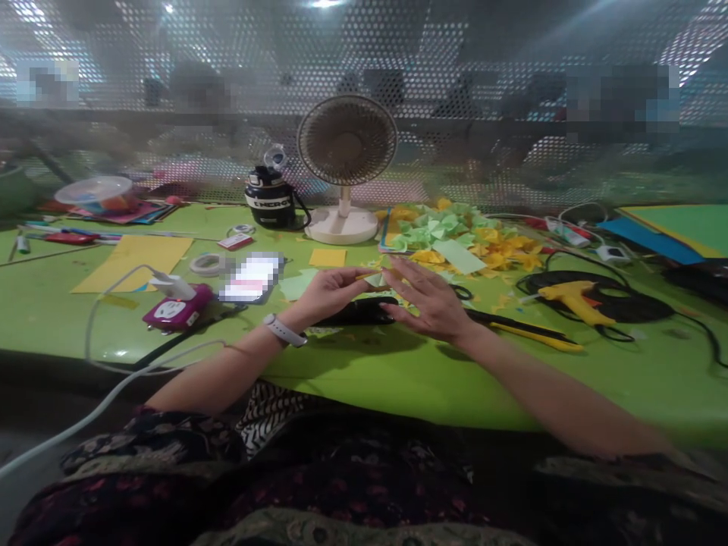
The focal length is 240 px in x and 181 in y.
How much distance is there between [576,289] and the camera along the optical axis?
454 mm

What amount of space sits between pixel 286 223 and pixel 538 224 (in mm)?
655

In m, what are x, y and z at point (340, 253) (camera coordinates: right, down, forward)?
(-0.055, -0.058, 0.531)

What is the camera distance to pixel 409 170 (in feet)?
3.432

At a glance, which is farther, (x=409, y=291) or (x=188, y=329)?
(x=188, y=329)

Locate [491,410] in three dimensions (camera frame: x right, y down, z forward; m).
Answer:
(0.147, 0.211, 0.291)

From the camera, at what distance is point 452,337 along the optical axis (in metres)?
0.299

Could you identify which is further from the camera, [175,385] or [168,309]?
[168,309]

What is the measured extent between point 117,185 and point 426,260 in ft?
2.671

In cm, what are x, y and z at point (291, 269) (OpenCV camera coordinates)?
(-15.3, -1.1, 47.8)

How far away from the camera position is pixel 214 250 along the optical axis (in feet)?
1.634

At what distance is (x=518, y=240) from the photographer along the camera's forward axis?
59.3 centimetres

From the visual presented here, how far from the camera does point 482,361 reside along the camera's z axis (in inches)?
11.53

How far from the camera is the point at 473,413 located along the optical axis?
286 millimetres

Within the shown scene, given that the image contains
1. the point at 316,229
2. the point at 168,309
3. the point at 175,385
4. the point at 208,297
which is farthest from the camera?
the point at 316,229

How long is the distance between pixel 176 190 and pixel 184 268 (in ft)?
1.518

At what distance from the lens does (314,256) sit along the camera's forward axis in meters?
0.518

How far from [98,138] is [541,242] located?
179.5 cm

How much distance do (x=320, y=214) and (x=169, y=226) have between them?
0.398 meters

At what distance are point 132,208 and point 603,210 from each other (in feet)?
4.169

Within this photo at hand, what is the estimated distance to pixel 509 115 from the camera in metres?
1.756

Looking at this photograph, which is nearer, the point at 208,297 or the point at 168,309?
the point at 168,309

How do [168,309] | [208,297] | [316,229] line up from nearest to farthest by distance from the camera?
1. [168,309]
2. [208,297]
3. [316,229]
